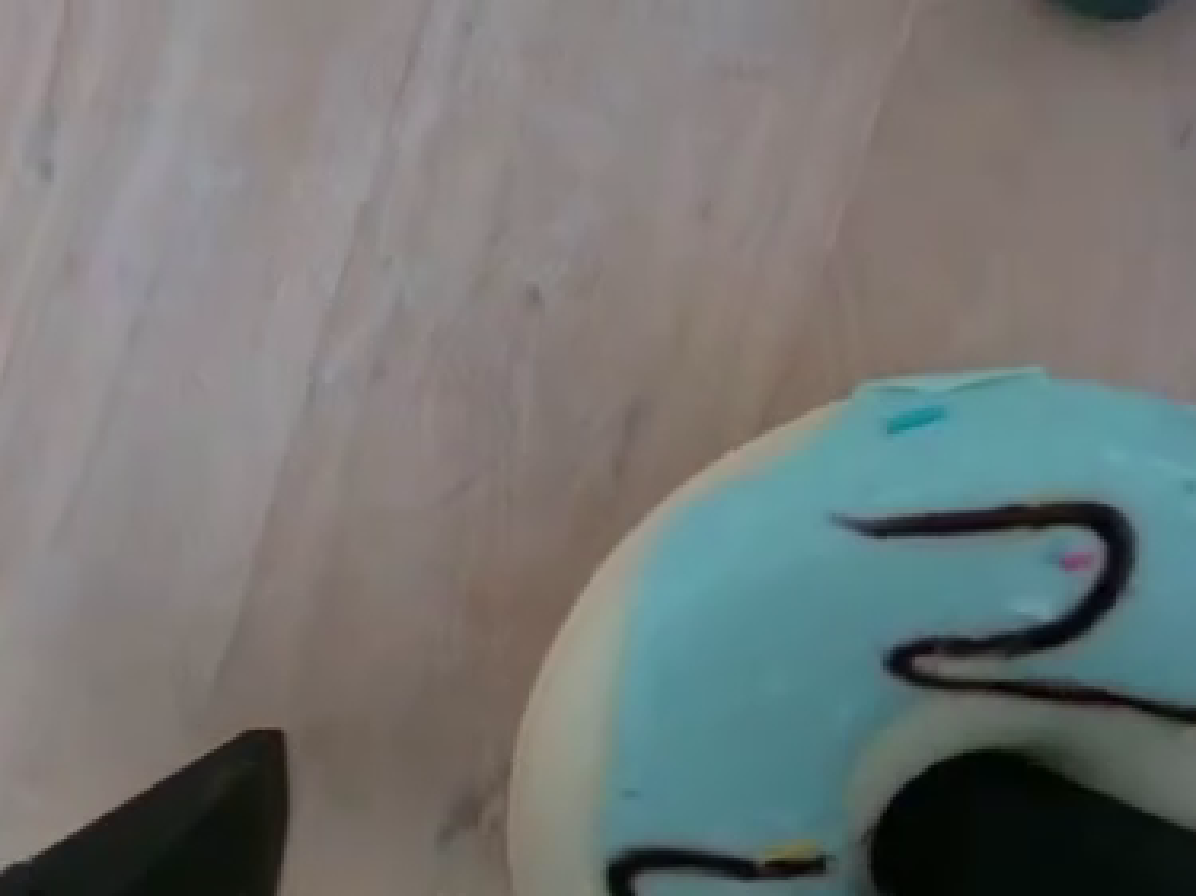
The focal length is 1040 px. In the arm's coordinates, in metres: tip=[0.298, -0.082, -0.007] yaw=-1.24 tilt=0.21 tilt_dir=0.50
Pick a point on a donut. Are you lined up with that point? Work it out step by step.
Donut: at (999, 565)
Spot straight below the gripper: (582, 760)
Gap right in the image ≈ 0.029 m
Gap up in the image ≈ 0.024 m
Image right, in the arm's axes = (cos(yaw), sin(yaw)) = (cos(-1.24), sin(-1.24)) = (0.325, -0.946)
Image up, in the arm's axes = (-sin(yaw), cos(yaw)) = (0.946, 0.325)
Move = gap right · image right + gap up · image up = 0.029 · (0.325, -0.946) + 0.024 · (0.946, 0.325) = (0.032, -0.020) m
New position = tip + move = (0.298, -0.082) + (0.032, -0.020) = (0.330, -0.102) m
Length of the move = √(0.032² + (-0.020)²) = 0.038 m
Lined up (within 0.02 m)? 0.038 ≥ 0.02, so no
